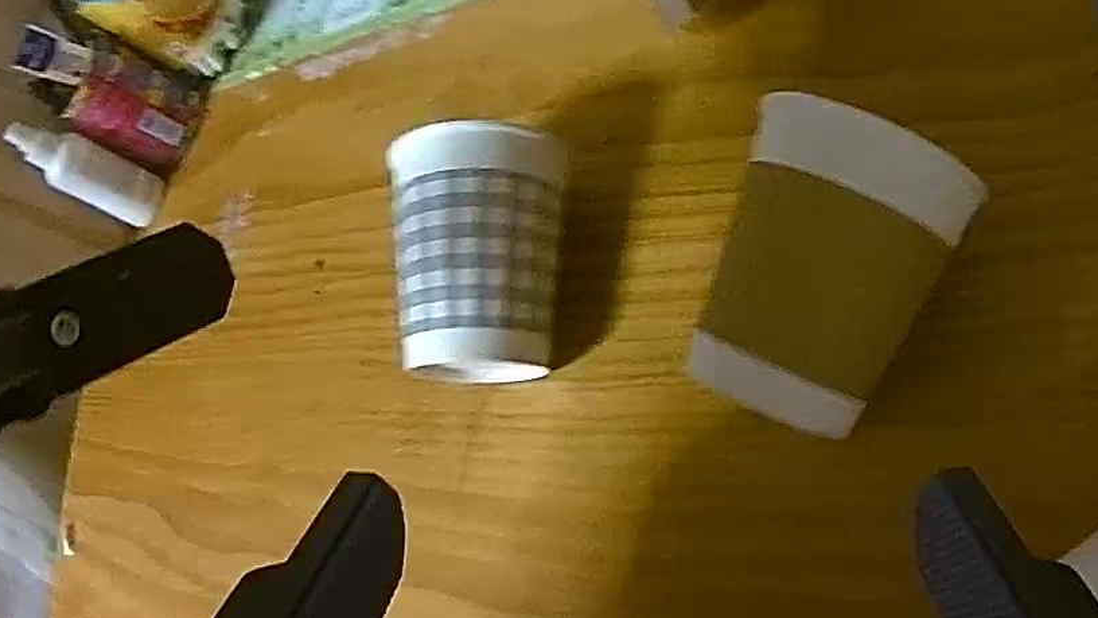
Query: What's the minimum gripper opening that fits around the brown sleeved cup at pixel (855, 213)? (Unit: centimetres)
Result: approximately 6 centimetres
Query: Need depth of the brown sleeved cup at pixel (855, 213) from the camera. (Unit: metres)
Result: approximately 0.21 metres
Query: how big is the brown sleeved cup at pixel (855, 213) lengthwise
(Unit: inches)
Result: approximately 3 inches
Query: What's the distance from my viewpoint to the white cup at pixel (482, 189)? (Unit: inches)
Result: approximately 11 inches
